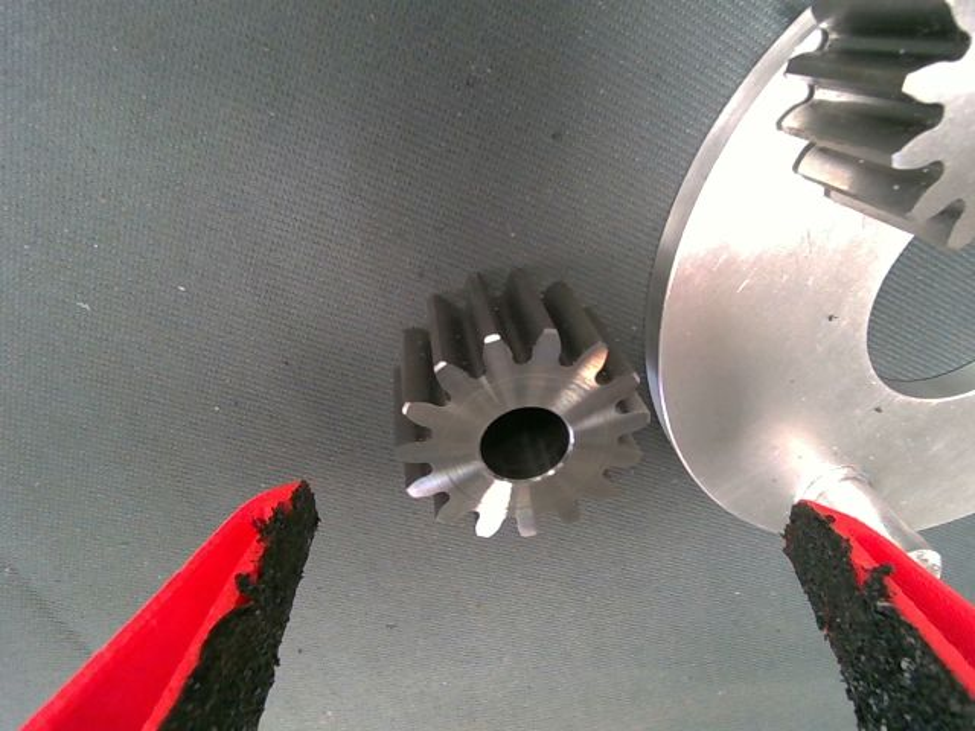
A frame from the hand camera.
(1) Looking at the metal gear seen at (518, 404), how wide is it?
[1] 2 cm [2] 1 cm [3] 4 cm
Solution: 3
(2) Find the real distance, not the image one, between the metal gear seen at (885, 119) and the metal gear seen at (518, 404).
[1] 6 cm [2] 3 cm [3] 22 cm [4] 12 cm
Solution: 1
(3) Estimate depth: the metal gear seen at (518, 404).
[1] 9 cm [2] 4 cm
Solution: 1
